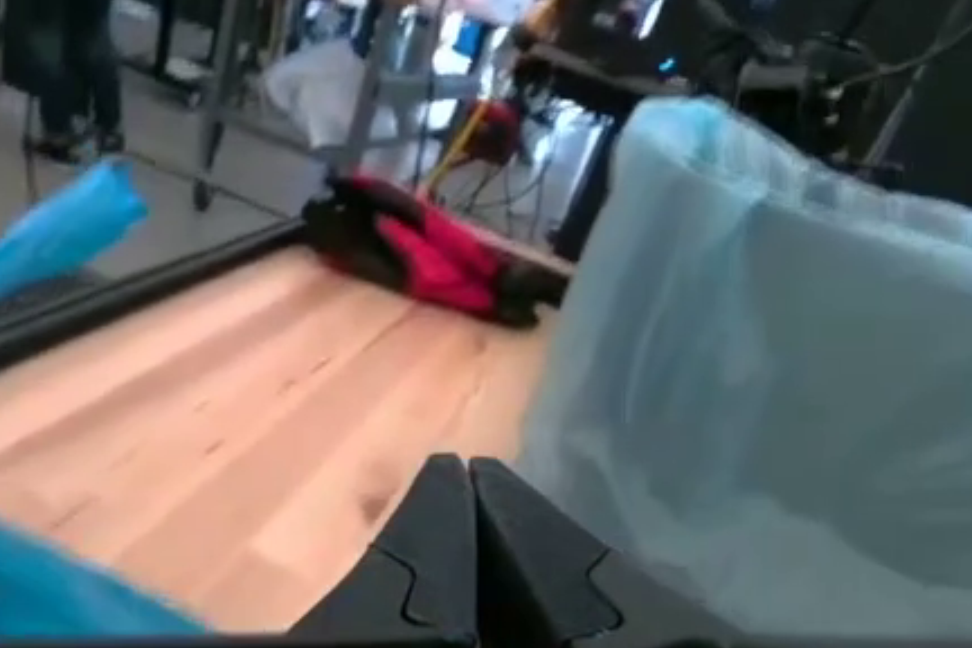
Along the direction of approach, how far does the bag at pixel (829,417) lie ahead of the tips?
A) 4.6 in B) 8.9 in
A
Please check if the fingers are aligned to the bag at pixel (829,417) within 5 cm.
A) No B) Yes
A
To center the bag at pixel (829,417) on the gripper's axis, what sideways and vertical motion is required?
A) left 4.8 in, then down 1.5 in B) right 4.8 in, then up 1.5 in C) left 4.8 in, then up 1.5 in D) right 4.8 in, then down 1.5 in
D
